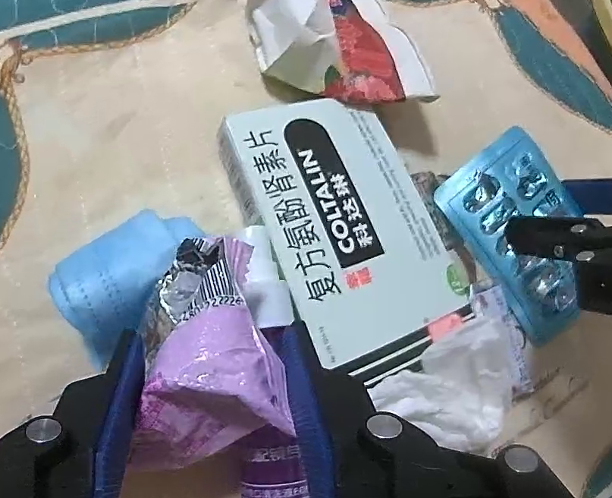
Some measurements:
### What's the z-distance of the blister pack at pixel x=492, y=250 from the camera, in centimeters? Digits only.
21.1

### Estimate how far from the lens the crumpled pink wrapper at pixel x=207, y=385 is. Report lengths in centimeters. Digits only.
10.1

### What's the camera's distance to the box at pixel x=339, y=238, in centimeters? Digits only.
17.7

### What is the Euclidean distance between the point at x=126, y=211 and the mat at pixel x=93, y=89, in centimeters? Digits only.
6.2

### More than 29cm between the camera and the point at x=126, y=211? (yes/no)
no

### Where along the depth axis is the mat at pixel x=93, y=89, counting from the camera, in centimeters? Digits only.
18.7

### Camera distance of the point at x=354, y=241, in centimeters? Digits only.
17.8

